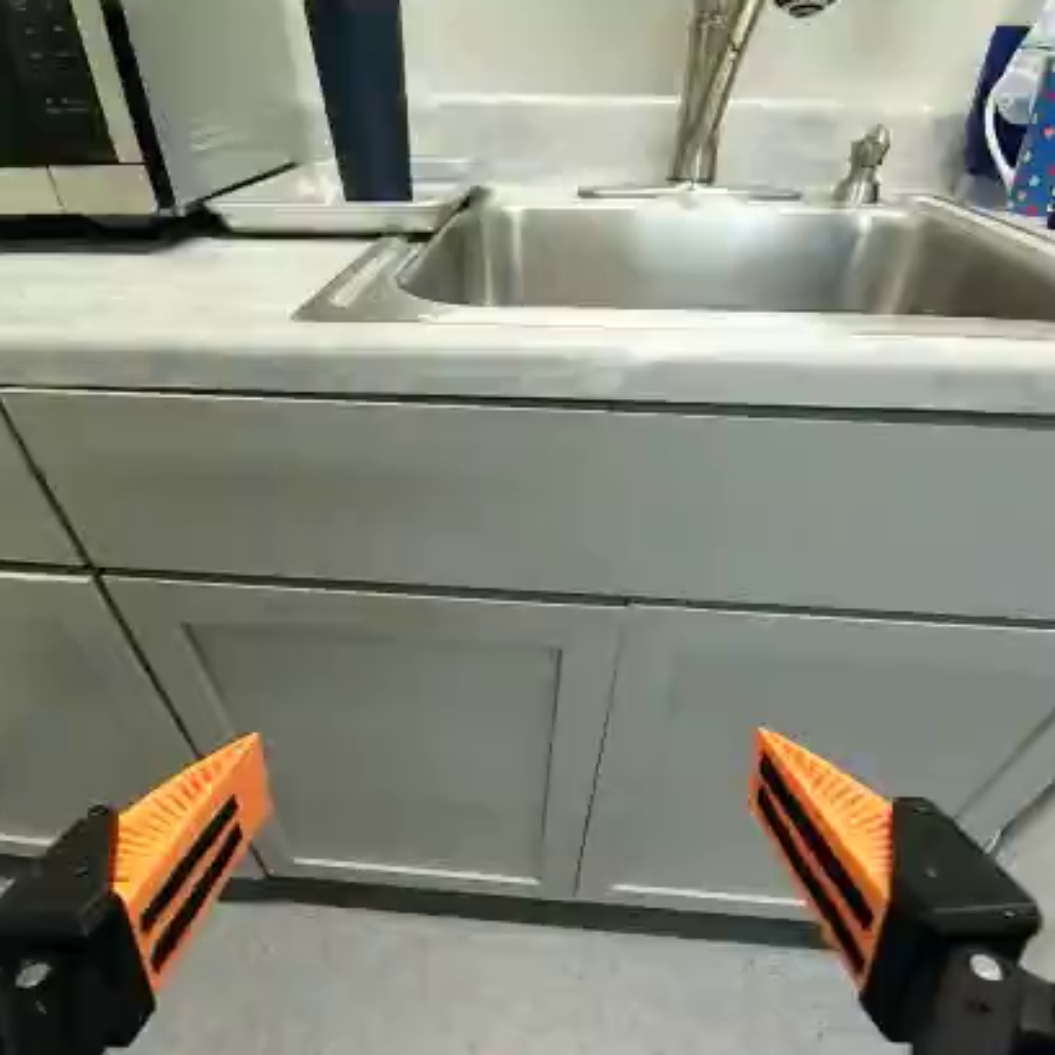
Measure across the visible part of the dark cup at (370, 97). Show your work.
Real size ≈ 7.5 cm
Endpoints: (326, 100), (406, 95)
Apparent size = sqrt((406 - 326)^2 + (100 - 95)^2) = 80 px
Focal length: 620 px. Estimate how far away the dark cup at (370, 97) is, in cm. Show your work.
Distance from the camera = focal length * real size / apparent size = 620 * 7.5 / 80 = 58.1 cm
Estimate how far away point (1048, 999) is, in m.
0.103
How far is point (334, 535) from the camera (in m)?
0.472
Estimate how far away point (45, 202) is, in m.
0.514
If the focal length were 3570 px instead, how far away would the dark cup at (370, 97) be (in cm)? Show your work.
Distance from the camera = focal length * real size / apparent size = 3570 * 7.5 / 80 = 334.7 cm
